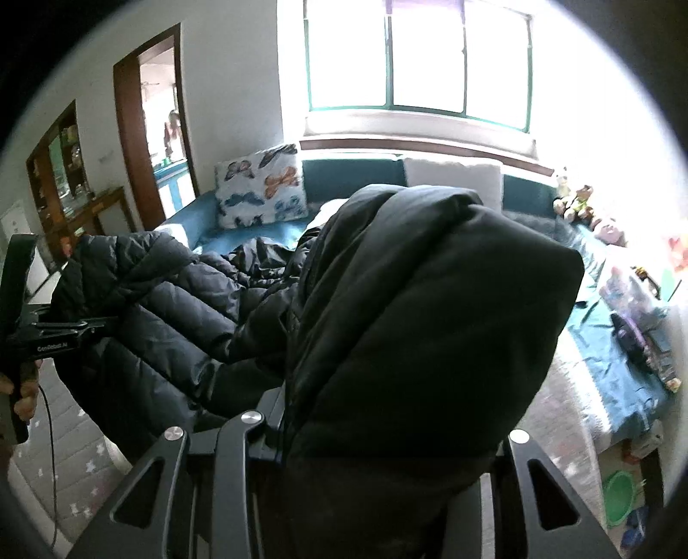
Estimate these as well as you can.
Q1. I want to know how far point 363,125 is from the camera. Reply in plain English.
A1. That's 6.2 feet.

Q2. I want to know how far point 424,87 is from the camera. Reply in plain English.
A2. That's 5.6 feet.

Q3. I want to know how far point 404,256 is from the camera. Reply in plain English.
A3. That's 0.2 feet.

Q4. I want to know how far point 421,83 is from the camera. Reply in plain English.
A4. That's 5.6 feet.

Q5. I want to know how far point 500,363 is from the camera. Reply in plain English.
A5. That's 0.2 feet.

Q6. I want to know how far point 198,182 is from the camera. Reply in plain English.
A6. That's 5.9 feet.

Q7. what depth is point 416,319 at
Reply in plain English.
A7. I'd estimate 0.2 feet.

